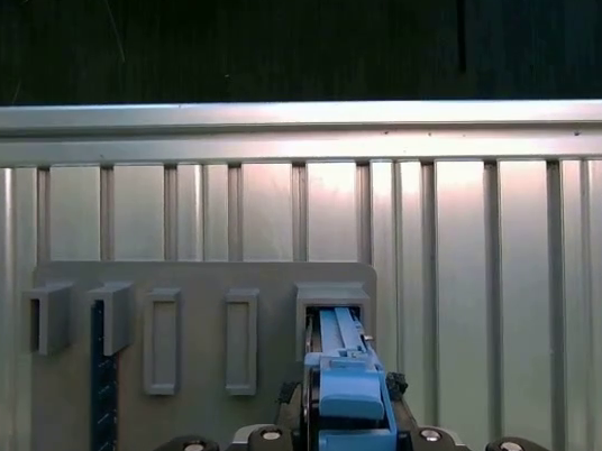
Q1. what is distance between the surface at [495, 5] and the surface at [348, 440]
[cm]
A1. Around 123.5 cm

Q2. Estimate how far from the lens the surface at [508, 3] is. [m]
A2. Around 1.078 m

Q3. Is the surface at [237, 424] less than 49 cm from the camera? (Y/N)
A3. Y

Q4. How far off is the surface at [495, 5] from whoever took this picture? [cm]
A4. Around 107.7 cm

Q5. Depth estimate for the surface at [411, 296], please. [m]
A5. Around 0.274 m

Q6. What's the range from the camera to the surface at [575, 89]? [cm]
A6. Around 107.8 cm

